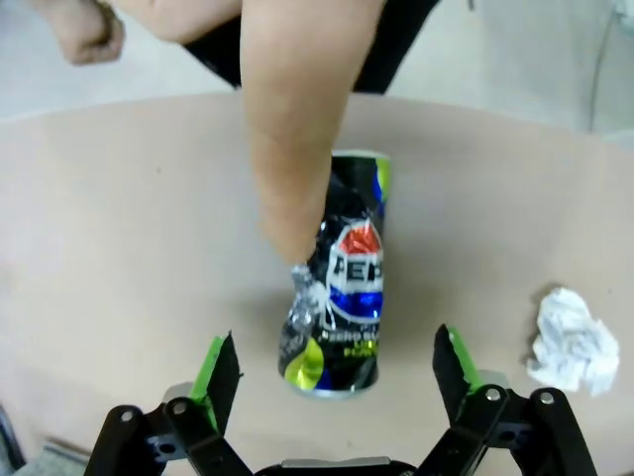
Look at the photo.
How long is the dented dark blue-silver can, measured along its longest visible side?
A. 227 mm
B. 21 mm
C. 103 mm
D. 47 mm
C

what is distance of the crumpled paper ball to the camera
A. 160 mm
B. 88 mm
C. 529 mm
D. 291 mm
A

